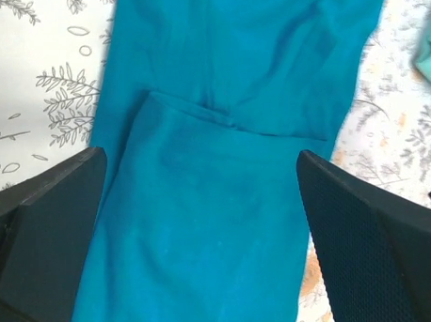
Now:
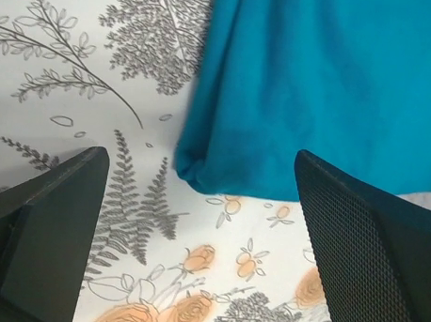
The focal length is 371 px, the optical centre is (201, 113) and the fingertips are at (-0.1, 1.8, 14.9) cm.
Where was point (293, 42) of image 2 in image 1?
[124, 283]
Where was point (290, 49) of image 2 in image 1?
[122, 288]
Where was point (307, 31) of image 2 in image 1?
[135, 274]
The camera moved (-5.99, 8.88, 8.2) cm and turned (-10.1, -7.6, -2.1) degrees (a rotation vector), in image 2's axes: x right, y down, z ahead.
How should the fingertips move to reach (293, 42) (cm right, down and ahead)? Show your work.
Match in image 1: (124, 283)
Lens distortion: small
With the camera's turn undone = (124, 283) rotated by (10.1, 7.6, 2.1) degrees = (173, 205)
Parallax in y = 205 - 42 = 163 px
Pixels from centre = 205 - 113 = 92 px
Depth = (focal length * move down - pixels from centre * move ahead) / parallax = (371 * 8.88 - 92 * 8.2) / 163 = (3294.48 - 754.4) / 163 = 2540.08 / 163 = 15.6 cm
Right of the camera = (x - centre x) * depth / focal length = (293 - 201) * 15.6 / 371 = 3.9 cm
Down from the camera = (y - centre y) * depth / focal length = (42 - 113) * 15.6 / 371 = -3.0 cm
From the fingertips = (right, down, depth) - fingertips = (3.9, -3.0, 15.6) - (-0.1, 1.8, 14.9) = (4.0, -4.8, 0.7) cm
Between the fingers? no
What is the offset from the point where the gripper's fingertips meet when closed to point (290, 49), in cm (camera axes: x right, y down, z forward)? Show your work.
Match in image 1: (122, 288)
Lens distortion: small
With the camera's turn undone = (122, 288) rotated by (10.1, 7.6, 2.1) degrees = (171, 209)
Parallax in y = 209 - 49 = 160 px
Pixels from centre = 209 - 113 = 96 px
Depth = (focal length * move down - pixels from centre * move ahead) / parallax = (371 * 8.88 - 96 * 8.2) / 160 = (3294.48 - 787.2) / 160 = 2507.28 / 160 = 15.7 cm
Right of the camera = (x - centre x) * depth / focal length = (290 - 201) * 15.7 / 371 = 3.8 cm
Down from the camera = (y - centre y) * depth / focal length = (49 - 113) * 15.7 / 371 = -2.7 cm
From the fingertips = (right, down, depth) - fingertips = (3.8, -2.7, 15.7) - (-0.1, 1.8, 14.9) = (3.9, -4.5, 0.8) cm
Between the fingers? no
